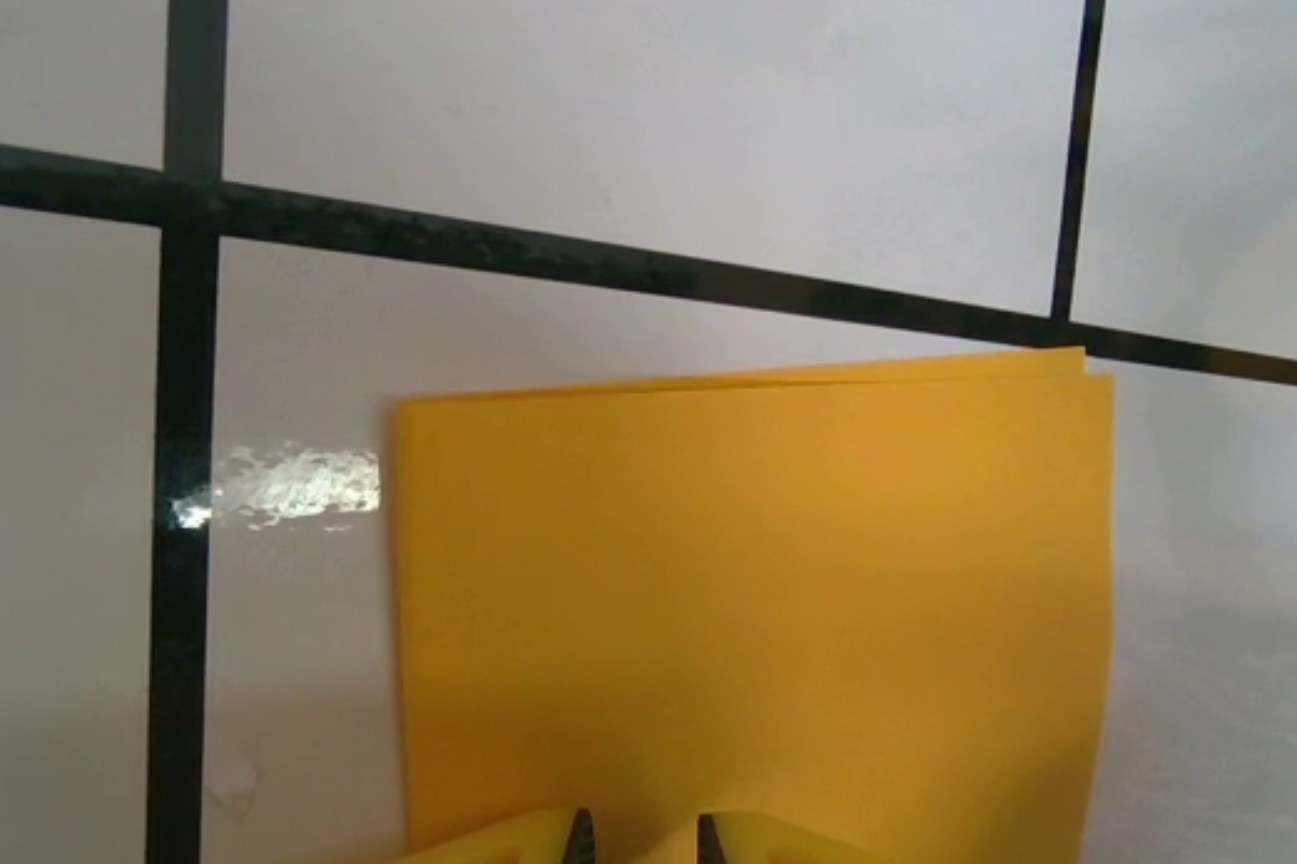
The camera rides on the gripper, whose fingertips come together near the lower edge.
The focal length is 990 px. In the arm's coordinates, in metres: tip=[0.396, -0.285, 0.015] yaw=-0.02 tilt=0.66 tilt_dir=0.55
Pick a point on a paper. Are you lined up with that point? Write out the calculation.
Paper: pixel (750, 591)
Where the gripper would land if lowered straight down: (621, 835)
Error right in the image ≈ 0.016 m
Error up in the image ≈ 0.023 m
Image right, in the arm's axes = (cos(yaw), sin(yaw)) = (cos(-0.02), sin(-0.02)) = (1.000, -0.020)
Image up, in the arm's axes = (-sin(yaw), cos(yaw)) = (0.020, 1.000)
Move = error right · image right + error up · image up = 0.016 · (1.000, -0.020) + 0.023 · (0.020, 1.000) = (0.016, 0.023) m
Target = tip + move = (0.396, -0.285) + (0.016, 0.023) = (0.412, -0.262) m
Distance to move = √(0.016² + 0.023²) = 0.028 m
Lined up (within 0.02 m)? 0.028 ≥ 0.02, so no
